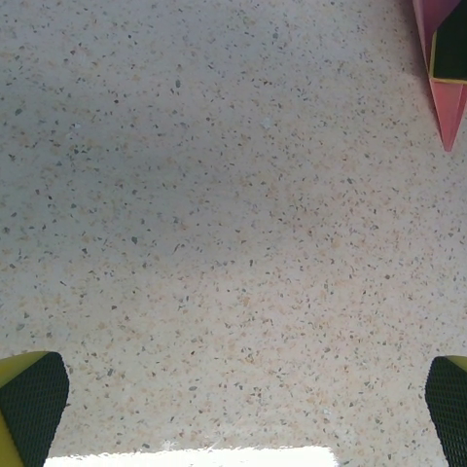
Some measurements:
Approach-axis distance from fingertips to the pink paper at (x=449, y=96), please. 25 cm
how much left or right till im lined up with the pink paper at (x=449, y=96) 16 cm right
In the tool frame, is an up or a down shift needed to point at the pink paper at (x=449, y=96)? up
